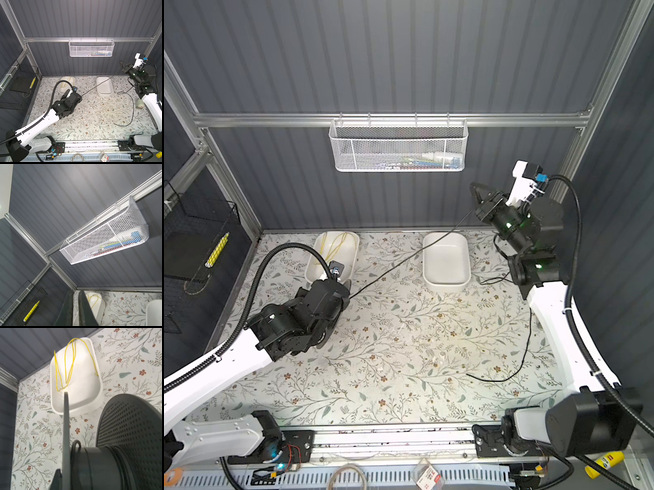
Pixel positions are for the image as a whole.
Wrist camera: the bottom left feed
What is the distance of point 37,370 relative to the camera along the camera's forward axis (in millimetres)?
588

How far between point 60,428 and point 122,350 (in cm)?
30.8

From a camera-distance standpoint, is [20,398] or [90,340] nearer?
[90,340]

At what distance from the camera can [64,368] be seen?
1.556ft

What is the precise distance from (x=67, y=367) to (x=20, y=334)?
0.753 feet

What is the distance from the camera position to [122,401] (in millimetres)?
145

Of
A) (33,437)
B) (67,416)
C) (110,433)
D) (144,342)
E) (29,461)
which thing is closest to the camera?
(67,416)

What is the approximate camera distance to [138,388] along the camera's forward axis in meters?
0.348

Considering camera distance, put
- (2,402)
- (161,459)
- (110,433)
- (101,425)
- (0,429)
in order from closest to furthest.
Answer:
(161,459) → (110,433) → (101,425) → (0,429) → (2,402)

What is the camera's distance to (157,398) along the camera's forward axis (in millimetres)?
321

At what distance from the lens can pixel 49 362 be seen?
572 millimetres

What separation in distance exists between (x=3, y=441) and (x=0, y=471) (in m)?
0.110

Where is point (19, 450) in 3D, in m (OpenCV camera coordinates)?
(-0.235, 0.147, 0.448)

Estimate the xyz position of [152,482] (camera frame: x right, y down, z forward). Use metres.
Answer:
(0.049, 0.048, 0.096)

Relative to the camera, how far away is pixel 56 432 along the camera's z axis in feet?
1.333

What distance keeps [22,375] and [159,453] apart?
68.8 centimetres

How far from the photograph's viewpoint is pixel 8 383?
0.606 meters

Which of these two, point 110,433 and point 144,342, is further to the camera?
point 144,342

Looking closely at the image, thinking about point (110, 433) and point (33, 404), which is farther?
point (33, 404)

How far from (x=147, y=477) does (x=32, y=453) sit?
1.314ft

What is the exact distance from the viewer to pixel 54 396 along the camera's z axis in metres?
0.394

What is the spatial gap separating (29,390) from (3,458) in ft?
0.944

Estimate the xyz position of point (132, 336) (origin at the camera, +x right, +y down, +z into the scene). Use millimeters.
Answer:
(160, -216, 412)
